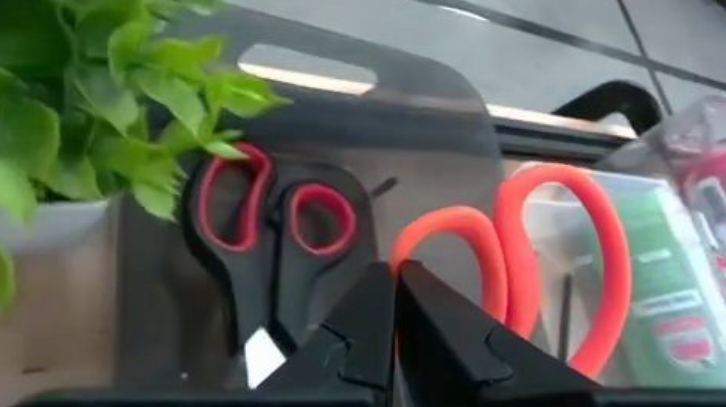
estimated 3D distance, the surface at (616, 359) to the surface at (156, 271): 0.272 m.
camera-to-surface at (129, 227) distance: 0.197 m.
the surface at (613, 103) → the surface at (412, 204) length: 0.264 m.
